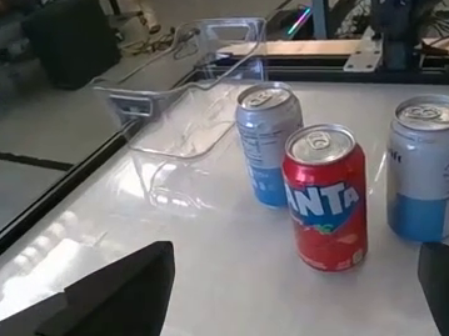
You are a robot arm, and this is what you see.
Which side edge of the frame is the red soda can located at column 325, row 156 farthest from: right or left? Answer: left
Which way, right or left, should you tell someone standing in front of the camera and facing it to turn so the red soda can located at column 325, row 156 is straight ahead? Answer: left
